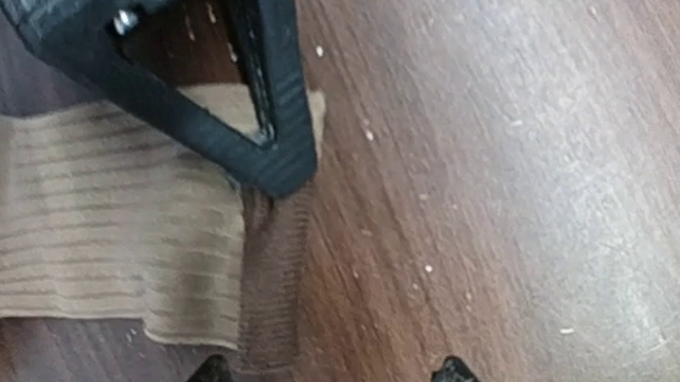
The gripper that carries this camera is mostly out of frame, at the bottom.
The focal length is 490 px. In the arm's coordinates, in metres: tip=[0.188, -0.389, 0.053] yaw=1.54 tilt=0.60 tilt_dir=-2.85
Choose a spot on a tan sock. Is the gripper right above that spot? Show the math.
Tan sock: pixel (77, 215)
Spot straight below the gripper: (364, 327)
Offset right in the picture ≈ -0.102 m
Offset up in the picture ≈ 0.031 m
Picture right, in the arm's axes = (cos(yaw), sin(yaw)) = (cos(1.54), sin(1.54)) = (0.031, 1.000)
Picture up, in the arm's axes = (-sin(yaw), cos(yaw)) = (-1.000, 0.031)
Move = offset right × picture right + offset up × picture up = -0.102 × (0.031, 1.000) + 0.031 × (-1.000, 0.031) = (-0.034, -0.101) m
New position = tip + move = (0.188, -0.389) + (-0.034, -0.101) = (0.154, -0.490) m
Length of the move = √((-0.034)² + (-0.101)²) = 0.107 m
Lined up (within 0.02 m)? 0.107 ≥ 0.02, so no
